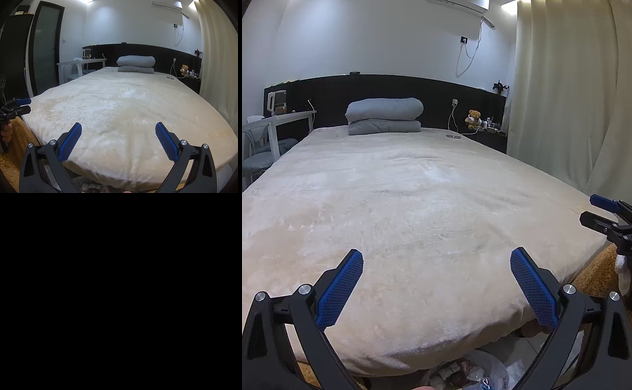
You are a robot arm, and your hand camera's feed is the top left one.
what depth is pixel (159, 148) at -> 0.24 metres
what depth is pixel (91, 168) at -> 0.19 metres
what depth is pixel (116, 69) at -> 1.78 metres
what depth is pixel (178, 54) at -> 1.54 metres
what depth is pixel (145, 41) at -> 1.69 metres
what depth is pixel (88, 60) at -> 1.35 metres
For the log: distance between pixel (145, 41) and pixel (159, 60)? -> 0.54 metres
